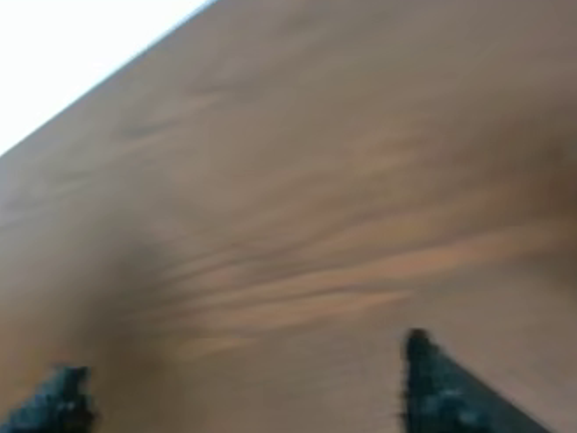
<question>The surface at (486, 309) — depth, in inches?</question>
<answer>11 in</answer>
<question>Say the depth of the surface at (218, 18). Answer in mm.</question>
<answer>529 mm</answer>
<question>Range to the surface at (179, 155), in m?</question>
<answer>0.48 m</answer>
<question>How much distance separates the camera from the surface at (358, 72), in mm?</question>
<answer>393 mm</answer>
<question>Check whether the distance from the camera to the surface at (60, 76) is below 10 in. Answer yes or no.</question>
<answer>no</answer>
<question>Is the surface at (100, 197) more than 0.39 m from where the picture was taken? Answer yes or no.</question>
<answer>yes</answer>
